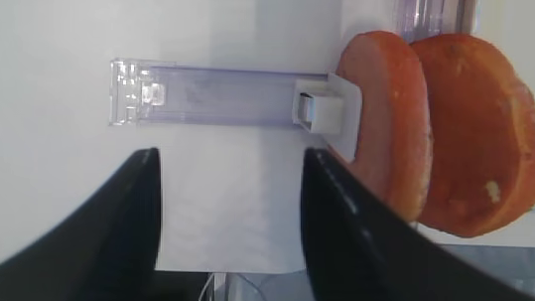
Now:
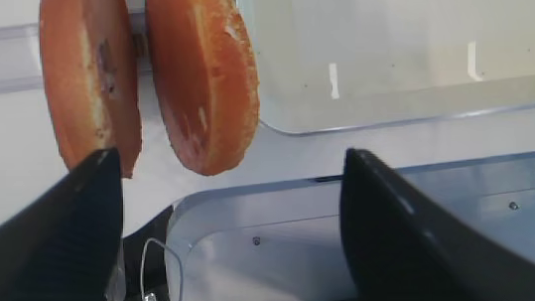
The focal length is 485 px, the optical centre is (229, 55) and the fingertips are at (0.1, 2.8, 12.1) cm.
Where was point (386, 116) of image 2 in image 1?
out of view
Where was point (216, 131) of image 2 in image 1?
[509, 204]
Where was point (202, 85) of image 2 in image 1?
[505, 165]
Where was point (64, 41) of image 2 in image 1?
[413, 112]
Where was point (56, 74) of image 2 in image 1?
[404, 138]
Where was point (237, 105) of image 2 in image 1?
out of view
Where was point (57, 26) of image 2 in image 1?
[407, 98]
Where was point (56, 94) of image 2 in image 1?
[400, 155]
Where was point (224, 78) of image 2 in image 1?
[532, 163]
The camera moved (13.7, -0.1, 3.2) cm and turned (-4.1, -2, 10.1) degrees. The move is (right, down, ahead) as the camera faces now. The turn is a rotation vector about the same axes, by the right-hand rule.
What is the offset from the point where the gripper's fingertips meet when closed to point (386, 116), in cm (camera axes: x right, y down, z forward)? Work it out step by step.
Match in image 1: out of view, so can't triangulate
Estimated depth ≈ 26.5 cm
Right of the camera = (x - centre x) * depth / focal length = (386 - 229) * 26.5 / 485 = 8.6 cm
Down from the camera = (y - centre y) * depth / focal length = (116 - 55) * 26.5 / 485 = 3.3 cm
Offset = (right, down, depth) - fingertips = (8.6, 3.3, 26.5) - (0.1, 2.8, 12.1) = (8.5, 0.5, 14.4) cm
Would the fingertips close on that exact spot? no
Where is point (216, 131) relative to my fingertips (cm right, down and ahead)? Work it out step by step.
Match in image 1: (509, 204)
Lens distortion: small
Corrected for the turn = (509, 204) rotated by (4.1, 2, -10.1) degrees = (546, 117)
Parallax in x = 546 - 216 = 330 px
Pixels from centre = 546 - 229 = 317 px
Depth = (focal length * move right - pixels from centre * move ahead) / parallax = (485 * 13.7 - 317 * 3.2) / 330 = (6644.5 - 1014.4) / 330 = 5630.1 / 330 = 17.1 cm
Right of the camera = (x - centre x) * depth / focal length = (216 - 229) * 17.1 / 485 = -0.5 cm
Down from the camera = (y - centre y) * depth / focal length = (131 - 55) * 17.1 / 485 = 2.7 cm
Offset = (right, down, depth) - fingertips = (-0.5, 2.7, 17.1) - (0.1, 2.8, 12.1) = (-0.6, -0.1, 5.0) cm
Would the fingertips close on that exact spot? no
